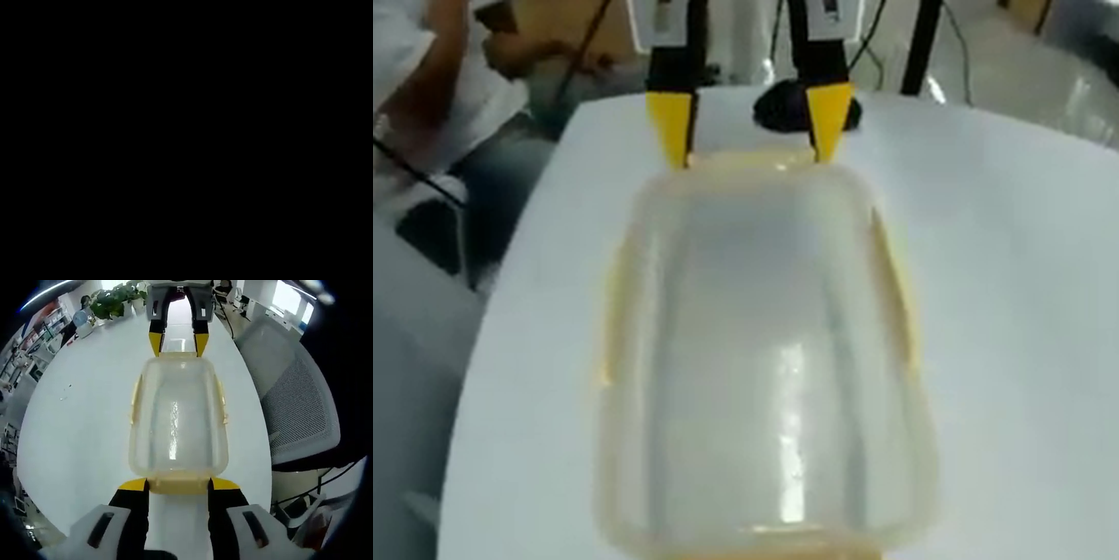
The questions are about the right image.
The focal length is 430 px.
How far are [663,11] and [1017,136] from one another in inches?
16.67

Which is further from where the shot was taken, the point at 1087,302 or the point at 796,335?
the point at 1087,302

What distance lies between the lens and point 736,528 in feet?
0.495

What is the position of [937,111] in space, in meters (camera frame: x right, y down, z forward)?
(0.205, -0.196, 0.424)

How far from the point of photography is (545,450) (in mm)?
211

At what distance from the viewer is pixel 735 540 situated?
0.148m

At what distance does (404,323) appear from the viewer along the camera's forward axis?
8.70 inches

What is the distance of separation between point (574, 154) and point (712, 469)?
1.069ft

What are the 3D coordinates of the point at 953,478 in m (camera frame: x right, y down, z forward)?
(0.112, 0.103, 0.195)

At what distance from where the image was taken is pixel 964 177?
0.350 metres

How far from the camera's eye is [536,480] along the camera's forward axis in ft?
0.656

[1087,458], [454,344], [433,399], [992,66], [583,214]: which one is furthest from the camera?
[992,66]

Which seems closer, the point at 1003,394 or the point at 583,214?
the point at 1003,394

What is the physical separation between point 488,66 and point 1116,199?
3.543ft

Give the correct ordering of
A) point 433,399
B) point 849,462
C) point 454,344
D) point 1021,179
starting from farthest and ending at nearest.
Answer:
point 1021,179 > point 454,344 > point 433,399 > point 849,462

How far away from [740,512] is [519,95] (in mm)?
911

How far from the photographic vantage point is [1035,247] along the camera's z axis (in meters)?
0.301

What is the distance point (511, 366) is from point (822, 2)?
0.263m

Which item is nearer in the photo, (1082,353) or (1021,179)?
(1082,353)

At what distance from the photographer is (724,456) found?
16.8cm

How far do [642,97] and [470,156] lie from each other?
15.85 inches

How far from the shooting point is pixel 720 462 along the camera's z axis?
0.546 feet

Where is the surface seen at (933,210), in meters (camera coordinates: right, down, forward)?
(0.146, -0.060, 0.321)
